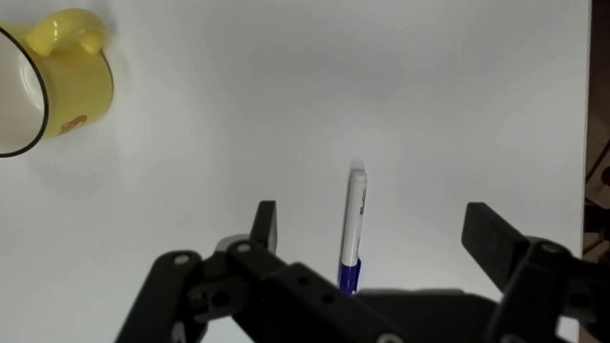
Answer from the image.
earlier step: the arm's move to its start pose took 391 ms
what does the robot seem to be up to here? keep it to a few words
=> reaching to pick up a marker
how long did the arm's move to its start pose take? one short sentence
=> it took 391 ms.
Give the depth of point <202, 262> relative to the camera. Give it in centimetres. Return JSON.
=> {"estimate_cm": 11.2}
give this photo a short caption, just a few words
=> robot gripper above a white table
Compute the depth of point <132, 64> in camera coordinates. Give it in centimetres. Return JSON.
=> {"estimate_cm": 30.5}
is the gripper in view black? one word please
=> yes
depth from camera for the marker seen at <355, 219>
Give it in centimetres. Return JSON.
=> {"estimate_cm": 32.3}
